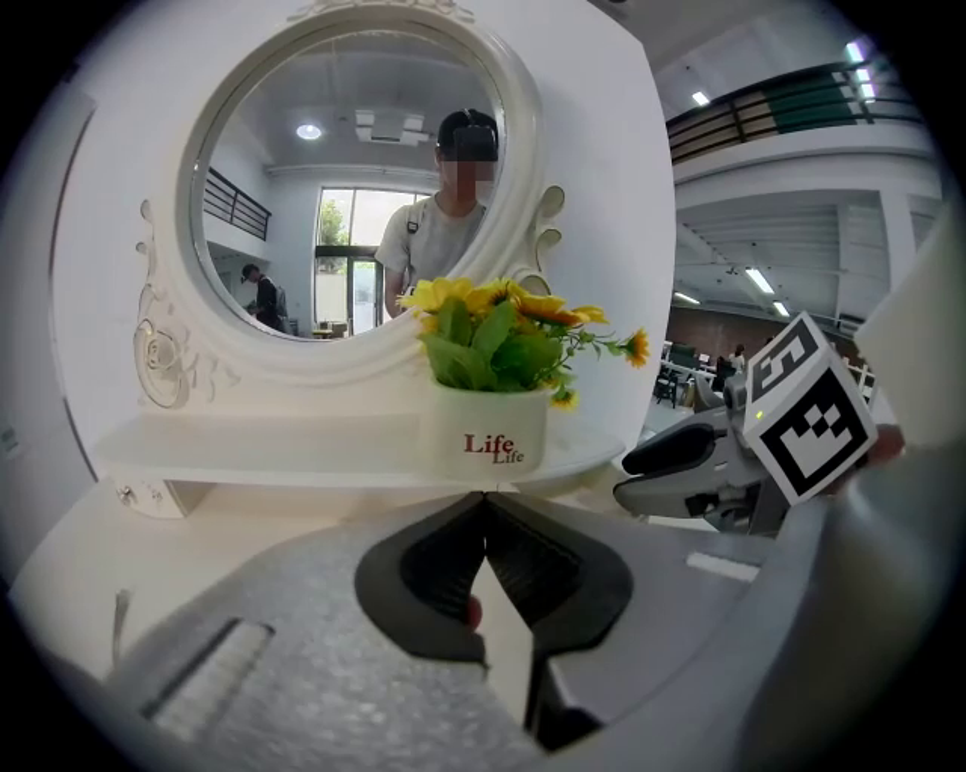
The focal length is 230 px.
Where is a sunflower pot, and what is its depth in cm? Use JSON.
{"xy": [474, 435], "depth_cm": 17.4}
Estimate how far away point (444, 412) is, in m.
0.18
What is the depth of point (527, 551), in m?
0.07
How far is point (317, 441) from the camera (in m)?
0.22
